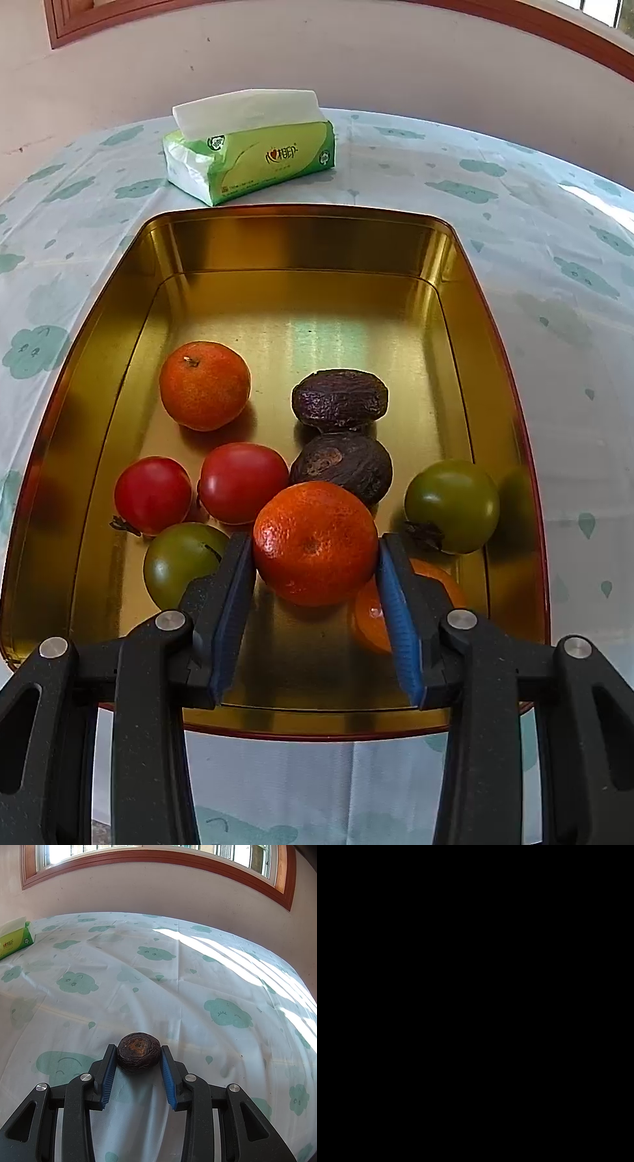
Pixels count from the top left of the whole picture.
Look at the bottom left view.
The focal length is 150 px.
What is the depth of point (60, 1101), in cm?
6.3
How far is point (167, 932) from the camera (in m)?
0.314
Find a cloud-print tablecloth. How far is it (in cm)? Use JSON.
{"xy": [161, 991], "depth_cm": 17.8}
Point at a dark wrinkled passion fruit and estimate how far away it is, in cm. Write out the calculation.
Position in the image: (138, 1052)
Endpoints: (117, 1052), (160, 1052)
Span in the image = 160 - 117 = 43 px
Real span ~ 3.3 cm
Distance from the camera = focal length * real span / span in the image = 150 * 3.3 / 43 = 11.5 cm
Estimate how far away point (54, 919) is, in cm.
43.0
